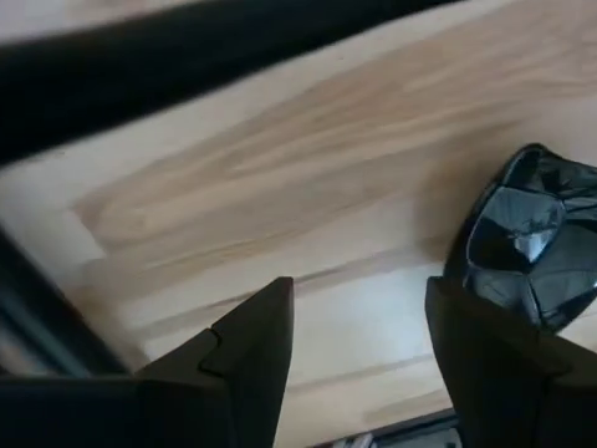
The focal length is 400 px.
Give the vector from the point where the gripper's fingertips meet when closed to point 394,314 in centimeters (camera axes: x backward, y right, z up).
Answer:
(-11.6, 3.7, -3.1)

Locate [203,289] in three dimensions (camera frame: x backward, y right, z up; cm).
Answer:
(-20.4, -4.7, -3.3)

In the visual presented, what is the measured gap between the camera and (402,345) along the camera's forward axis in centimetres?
23.9

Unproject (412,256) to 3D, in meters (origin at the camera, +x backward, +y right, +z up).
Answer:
(-0.204, 0.059, -0.017)

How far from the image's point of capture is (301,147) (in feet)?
0.551

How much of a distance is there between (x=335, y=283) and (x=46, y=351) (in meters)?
0.146

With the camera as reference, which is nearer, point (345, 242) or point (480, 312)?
point (480, 312)

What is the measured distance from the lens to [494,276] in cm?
16.9

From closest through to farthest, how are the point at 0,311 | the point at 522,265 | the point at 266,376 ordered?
1. the point at 266,376
2. the point at 522,265
3. the point at 0,311

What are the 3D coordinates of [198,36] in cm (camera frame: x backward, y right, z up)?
(-14.3, -3.5, 6.5)

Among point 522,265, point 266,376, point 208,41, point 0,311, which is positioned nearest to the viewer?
point 266,376

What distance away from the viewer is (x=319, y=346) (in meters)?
0.234

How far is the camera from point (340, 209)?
0.608 ft

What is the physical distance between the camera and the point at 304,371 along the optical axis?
24.5 cm

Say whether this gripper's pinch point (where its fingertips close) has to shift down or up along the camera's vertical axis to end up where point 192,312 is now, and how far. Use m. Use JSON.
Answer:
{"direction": "down", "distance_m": 0.026}

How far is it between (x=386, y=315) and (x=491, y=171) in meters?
0.097

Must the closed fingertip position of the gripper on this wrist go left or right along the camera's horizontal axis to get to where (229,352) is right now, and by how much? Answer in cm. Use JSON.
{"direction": "left", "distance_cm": 2.9}

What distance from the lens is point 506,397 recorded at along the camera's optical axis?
66 mm

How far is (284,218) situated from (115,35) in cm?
9.4

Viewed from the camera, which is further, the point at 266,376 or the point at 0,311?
the point at 0,311

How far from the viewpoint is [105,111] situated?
0.507 feet

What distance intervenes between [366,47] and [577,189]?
10.2 cm

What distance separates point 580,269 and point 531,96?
0.077 metres

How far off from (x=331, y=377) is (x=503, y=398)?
19.5cm

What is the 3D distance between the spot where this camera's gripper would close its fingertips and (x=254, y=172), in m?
0.084

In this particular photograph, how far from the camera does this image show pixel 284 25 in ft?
0.469
